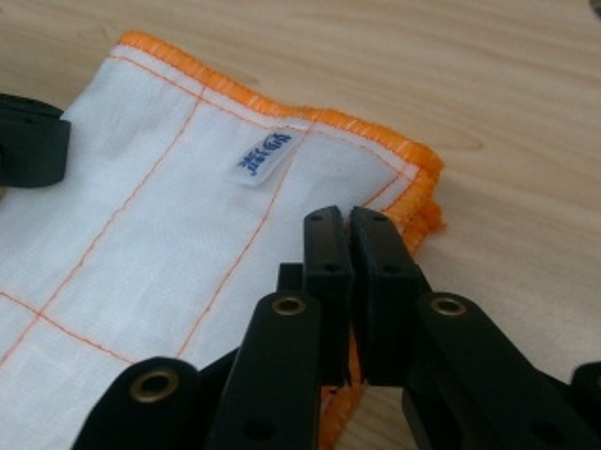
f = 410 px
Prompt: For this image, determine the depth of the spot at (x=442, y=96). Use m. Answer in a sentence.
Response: Relative to the camera, the spot at (x=442, y=96) sits at a depth of 0.162 meters.

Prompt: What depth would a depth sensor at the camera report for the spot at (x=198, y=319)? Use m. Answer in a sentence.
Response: Judging by eye, the spot at (x=198, y=319) is 0.103 meters from the camera.

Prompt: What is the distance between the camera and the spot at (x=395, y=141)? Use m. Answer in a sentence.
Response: Seen from the camera, the spot at (x=395, y=141) lies at a depth of 0.119 meters.

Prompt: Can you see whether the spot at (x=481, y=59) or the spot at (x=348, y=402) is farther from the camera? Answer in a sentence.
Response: Out of the spot at (x=481, y=59) and the spot at (x=348, y=402), the one further from the camera is the spot at (x=481, y=59).

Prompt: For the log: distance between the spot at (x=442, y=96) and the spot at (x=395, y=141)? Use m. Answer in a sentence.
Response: The distance separating the spot at (x=442, y=96) and the spot at (x=395, y=141) is roughly 0.059 meters.

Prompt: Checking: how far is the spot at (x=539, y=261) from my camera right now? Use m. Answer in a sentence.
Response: Looking through the camera, the spot at (x=539, y=261) is about 0.126 meters away.

